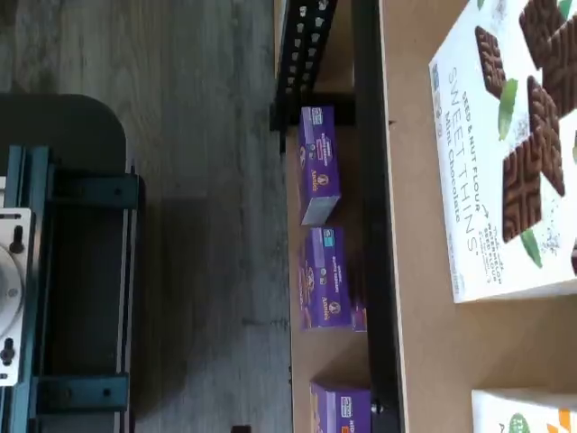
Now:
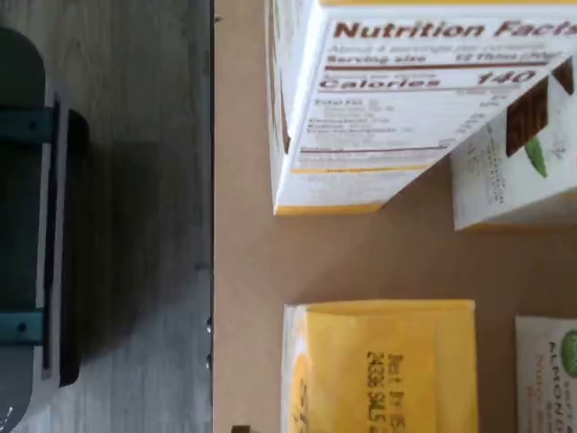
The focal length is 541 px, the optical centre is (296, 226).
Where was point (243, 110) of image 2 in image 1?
[417, 206]
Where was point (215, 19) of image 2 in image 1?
[387, 123]
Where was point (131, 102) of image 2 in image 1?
[180, 161]
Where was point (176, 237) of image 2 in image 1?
[224, 293]
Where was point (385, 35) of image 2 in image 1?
out of view
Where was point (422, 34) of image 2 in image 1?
out of view
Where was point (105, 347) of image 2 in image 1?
[154, 405]
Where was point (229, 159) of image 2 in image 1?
[407, 252]
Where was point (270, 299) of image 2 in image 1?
[455, 387]
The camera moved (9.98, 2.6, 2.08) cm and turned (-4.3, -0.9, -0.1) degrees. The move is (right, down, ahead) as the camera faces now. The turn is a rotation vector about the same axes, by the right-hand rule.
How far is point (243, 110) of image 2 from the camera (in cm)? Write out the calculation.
In image 1: (417, 206)
Lens distortion: small
Corrected for the turn = (417, 206) rotated by (4.3, 0.9, 0.1) degrees = (427, 165)
Disparity in x = 427 − 243 = 184 px
Pixels from centre = 427 − 296 = 131 px
Depth = (focal length × move right − pixels from centre × move ahead) ÷ disparity = (541 × 9.98 − 131 × 2.08) ÷ 184 = (5399.18 − 272.48) ÷ 184 = 5126.7 ÷ 184 = 27.9 cm
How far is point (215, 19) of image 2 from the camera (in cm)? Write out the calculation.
In image 1: (387, 123)
Lens distortion: small
Corrected for the turn = (387, 123) rotated by (4.3, 0.9, 0.1) degrees = (398, 80)
Disparity in x = 398 − 215 = 183 px
Pixels from centre = 398 − 296 = 102 px
Depth = (focal length × move right − pixels from centre × move ahead) ÷ disparity = (541 × 9.98 − 102 × 2.08) ÷ 183 = (5399.18 − 212.16) ÷ 183 = 5187.02 ÷ 183 = 28.3 cm
